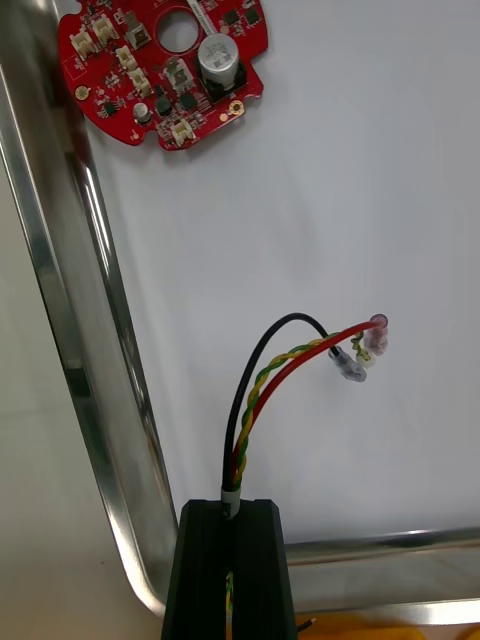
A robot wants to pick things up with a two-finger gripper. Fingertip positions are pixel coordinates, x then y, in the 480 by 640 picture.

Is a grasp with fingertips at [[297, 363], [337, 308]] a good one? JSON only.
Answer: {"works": false, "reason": "finger_hits_object"}

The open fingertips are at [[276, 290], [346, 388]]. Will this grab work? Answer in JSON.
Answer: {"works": true}

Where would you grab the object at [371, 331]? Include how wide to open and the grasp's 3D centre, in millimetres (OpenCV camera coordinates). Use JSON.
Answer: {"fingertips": [[312, 302], [320, 369]], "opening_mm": 28, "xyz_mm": [35, 7, 160]}

